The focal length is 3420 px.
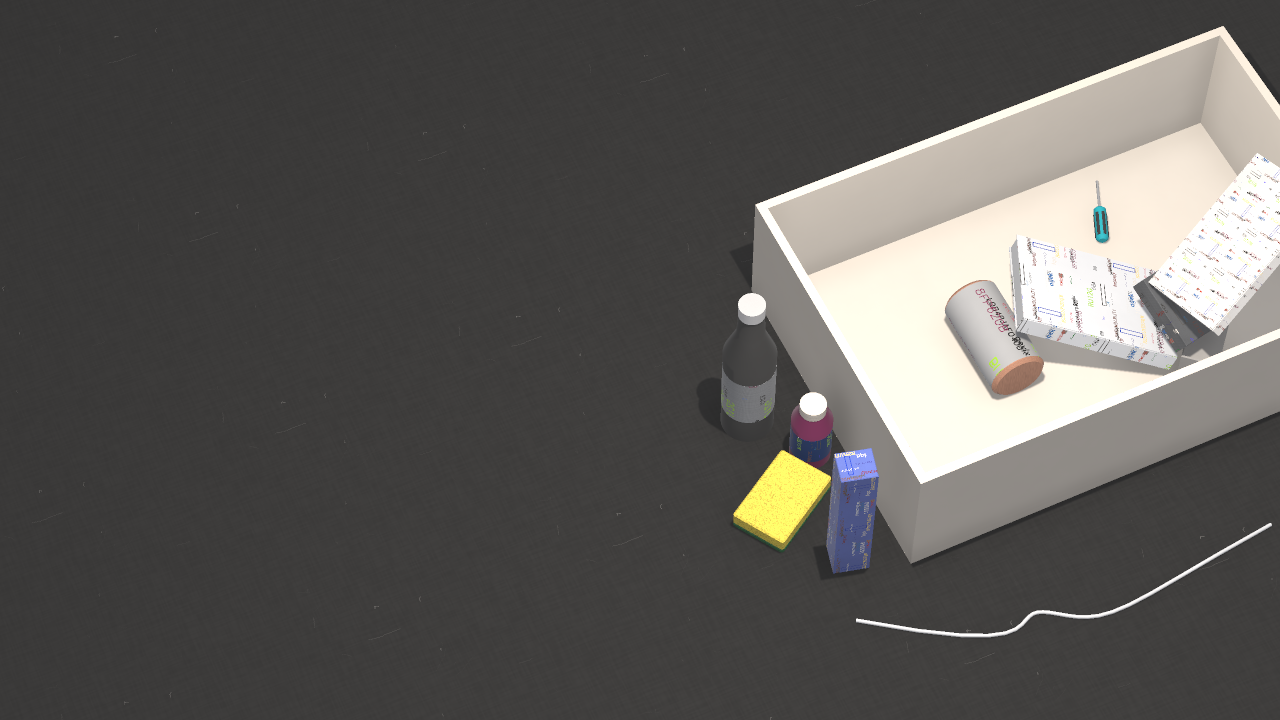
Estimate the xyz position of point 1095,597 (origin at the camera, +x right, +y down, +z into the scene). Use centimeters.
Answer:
(49.7, 25.9, 372.9)

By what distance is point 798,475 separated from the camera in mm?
3786

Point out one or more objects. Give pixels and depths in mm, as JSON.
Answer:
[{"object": "book", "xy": [1227, 249], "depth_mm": 3752}, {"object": "box", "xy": [852, 510], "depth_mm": 3636}]

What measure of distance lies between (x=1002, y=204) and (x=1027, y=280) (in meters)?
0.193

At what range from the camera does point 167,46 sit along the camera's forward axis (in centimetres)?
414.8

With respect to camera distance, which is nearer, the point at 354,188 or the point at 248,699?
the point at 248,699

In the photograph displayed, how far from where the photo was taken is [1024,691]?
3.666 meters

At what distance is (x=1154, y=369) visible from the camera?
152.99 inches

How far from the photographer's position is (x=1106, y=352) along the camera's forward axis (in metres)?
3.842

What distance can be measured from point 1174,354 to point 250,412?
1.044m

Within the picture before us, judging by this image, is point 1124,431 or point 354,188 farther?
point 354,188

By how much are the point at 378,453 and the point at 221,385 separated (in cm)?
20.3

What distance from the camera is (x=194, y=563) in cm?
375.5

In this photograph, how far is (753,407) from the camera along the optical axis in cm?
377.9

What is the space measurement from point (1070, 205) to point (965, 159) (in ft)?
0.575

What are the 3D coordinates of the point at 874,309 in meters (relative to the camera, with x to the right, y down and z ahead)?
(0.270, -0.058, 3.932)

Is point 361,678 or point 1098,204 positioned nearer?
point 361,678

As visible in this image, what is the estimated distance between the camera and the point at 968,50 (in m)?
4.141
